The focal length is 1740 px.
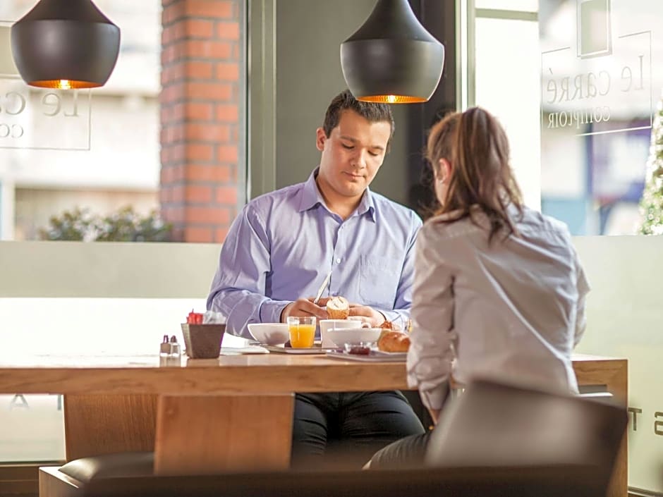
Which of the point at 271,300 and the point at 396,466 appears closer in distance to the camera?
the point at 396,466

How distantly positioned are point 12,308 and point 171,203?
2.70ft

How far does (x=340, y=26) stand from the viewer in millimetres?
7703

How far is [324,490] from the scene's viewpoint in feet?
5.61

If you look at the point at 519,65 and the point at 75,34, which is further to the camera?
the point at 519,65

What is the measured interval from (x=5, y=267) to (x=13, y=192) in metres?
0.34

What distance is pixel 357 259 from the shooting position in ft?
18.1

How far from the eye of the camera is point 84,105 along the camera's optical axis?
724 centimetres

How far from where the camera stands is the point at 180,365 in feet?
12.0

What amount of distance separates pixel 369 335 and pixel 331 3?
368 cm

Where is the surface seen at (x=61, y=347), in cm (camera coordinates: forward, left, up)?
(721, 112, -41)

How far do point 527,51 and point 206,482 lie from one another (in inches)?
223

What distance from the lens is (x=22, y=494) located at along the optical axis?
698cm

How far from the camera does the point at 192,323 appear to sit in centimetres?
392

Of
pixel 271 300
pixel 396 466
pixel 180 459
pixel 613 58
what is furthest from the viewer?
pixel 613 58

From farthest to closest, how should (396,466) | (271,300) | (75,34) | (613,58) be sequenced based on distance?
(613,58) → (271,300) → (75,34) → (396,466)

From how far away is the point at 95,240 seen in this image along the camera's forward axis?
7.20 meters

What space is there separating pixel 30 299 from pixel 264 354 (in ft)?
10.2

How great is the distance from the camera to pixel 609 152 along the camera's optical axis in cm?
620

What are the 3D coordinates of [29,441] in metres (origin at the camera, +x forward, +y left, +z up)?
(7.14, 1.24, -0.80)

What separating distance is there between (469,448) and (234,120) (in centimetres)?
557

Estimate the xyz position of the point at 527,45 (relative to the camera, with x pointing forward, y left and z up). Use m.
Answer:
(7.16, -0.81, 0.84)

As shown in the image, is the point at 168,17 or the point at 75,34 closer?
the point at 75,34
